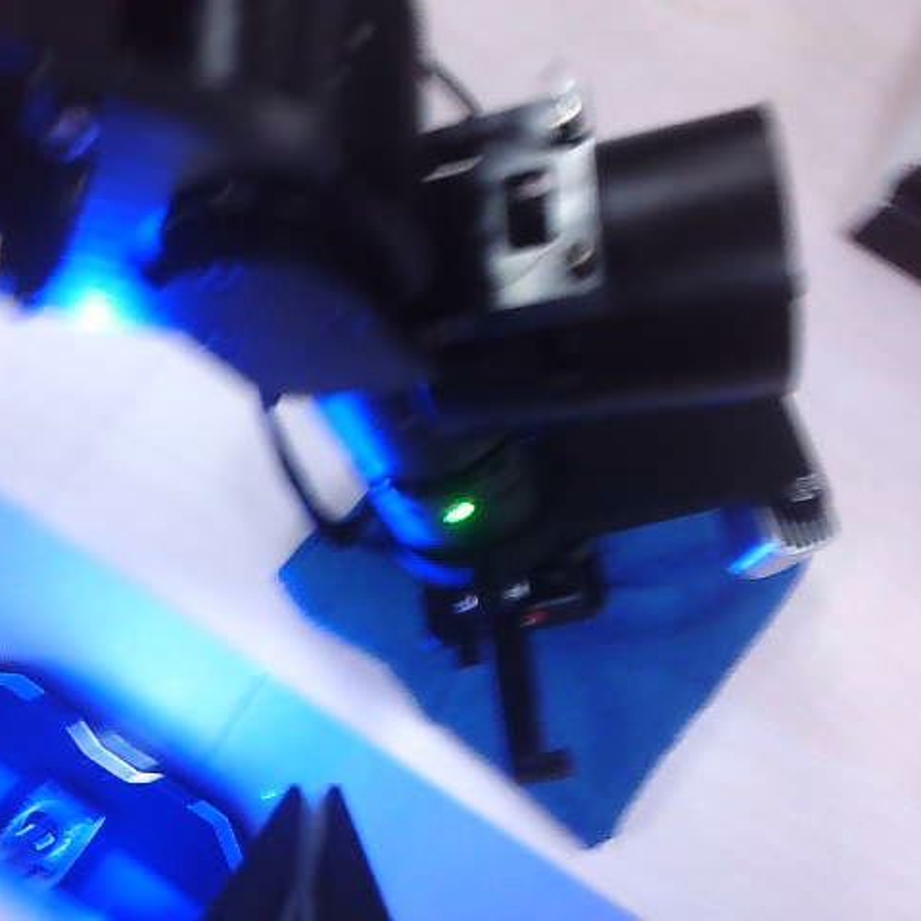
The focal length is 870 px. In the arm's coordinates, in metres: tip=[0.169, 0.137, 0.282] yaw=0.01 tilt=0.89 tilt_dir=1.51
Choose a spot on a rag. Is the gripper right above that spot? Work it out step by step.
Rag: pixel (670, 636)
Going straight down, the gripper lands at: (316, 770)
Error right in the picture ≈ 0.137 m
Error up in the picture ≈ 0.054 m
Picture right, in the arm's axes = (cos(yaw), sin(yaw)) = (cos(0.01), sin(0.01)) = (1.000, 0.010)
Picture up, in the arm's axes = (-sin(yaw), cos(yaw)) = (-0.010, 1.000)
Move = error right × picture right + error up × picture up = 0.137 × (1.000, 0.010) + 0.054 × (-0.010, 1.000) = (0.136, 0.055) m
New position = tip + move = (0.169, 0.137) + (0.136, 0.055) = (0.305, 0.192) m
Distance to move = √(0.136² + 0.055²) = 0.147 m
Lined up (within 0.02 m)? 0.147 ≥ 0.02, so no
